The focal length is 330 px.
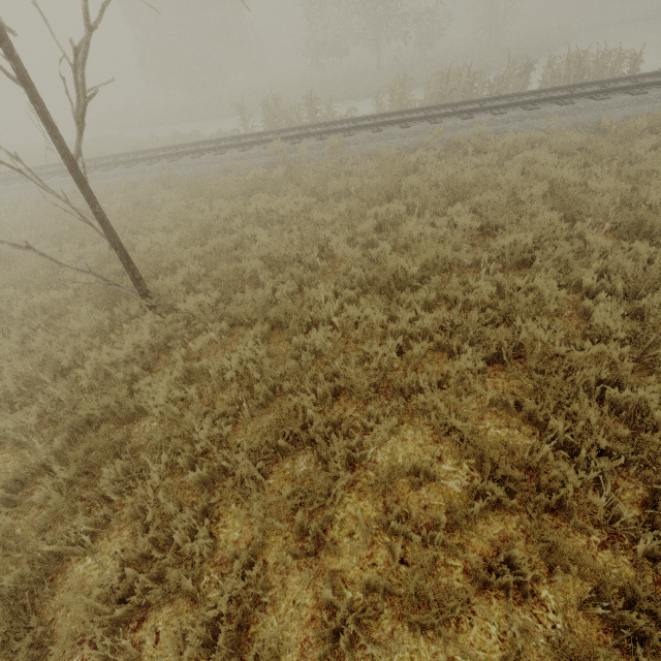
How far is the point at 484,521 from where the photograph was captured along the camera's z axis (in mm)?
2914

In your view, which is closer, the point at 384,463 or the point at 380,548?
the point at 380,548

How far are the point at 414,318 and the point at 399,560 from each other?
116 inches

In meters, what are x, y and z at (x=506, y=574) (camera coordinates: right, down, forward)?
(1.21, 1.67, 2.27)

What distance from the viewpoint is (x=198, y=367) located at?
4680 millimetres

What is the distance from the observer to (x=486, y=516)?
2.94 meters

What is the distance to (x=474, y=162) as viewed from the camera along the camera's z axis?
29.7 ft

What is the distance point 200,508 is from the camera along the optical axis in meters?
3.09

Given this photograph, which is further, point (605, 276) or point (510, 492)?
point (605, 276)

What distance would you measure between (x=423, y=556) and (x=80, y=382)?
429 cm

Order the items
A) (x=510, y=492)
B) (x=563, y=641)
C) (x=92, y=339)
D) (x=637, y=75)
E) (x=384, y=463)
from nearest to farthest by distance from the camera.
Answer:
(x=563, y=641)
(x=510, y=492)
(x=384, y=463)
(x=92, y=339)
(x=637, y=75)

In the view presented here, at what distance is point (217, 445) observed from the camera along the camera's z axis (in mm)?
3592

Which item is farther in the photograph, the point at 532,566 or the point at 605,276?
the point at 605,276

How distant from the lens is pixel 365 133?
11578 mm

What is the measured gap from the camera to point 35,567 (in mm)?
2982

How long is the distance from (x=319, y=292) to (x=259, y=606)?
12.9 ft

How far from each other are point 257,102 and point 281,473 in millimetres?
32149

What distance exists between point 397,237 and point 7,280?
27.7 feet

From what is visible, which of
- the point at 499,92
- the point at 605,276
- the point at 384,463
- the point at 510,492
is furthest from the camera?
the point at 499,92

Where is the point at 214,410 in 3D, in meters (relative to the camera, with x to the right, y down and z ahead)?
(-1.38, 0.95, 3.94)

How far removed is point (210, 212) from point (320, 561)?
8.66m
